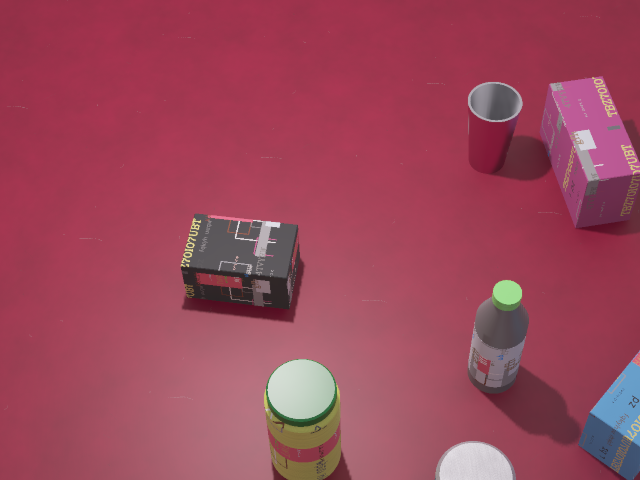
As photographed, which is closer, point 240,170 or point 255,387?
point 255,387

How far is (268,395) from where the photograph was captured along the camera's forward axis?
1165mm

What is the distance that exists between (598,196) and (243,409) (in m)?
0.499

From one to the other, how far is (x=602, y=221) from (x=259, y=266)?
1.442 ft

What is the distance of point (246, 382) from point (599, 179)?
481mm

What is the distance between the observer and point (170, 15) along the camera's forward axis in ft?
5.578

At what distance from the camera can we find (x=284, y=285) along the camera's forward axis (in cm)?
135.7

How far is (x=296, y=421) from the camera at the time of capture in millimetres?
1149

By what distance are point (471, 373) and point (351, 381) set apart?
137 mm

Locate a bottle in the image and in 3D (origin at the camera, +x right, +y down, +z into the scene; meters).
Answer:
(498, 339), at (0.189, 0.105, 1.232)

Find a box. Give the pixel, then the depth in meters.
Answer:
(241,261), 1.359 meters

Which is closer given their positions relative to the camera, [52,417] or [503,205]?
[52,417]

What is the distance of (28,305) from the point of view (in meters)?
1.411

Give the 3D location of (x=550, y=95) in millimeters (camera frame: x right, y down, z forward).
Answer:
(293, -184, 1478)

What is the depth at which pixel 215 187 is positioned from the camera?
1.511m

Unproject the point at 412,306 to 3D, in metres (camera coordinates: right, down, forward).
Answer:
(0.111, 0.080, 1.398)

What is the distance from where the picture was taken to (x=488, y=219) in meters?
1.471

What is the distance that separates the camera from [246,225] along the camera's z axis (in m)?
1.389

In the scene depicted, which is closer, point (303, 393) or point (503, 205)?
point (303, 393)
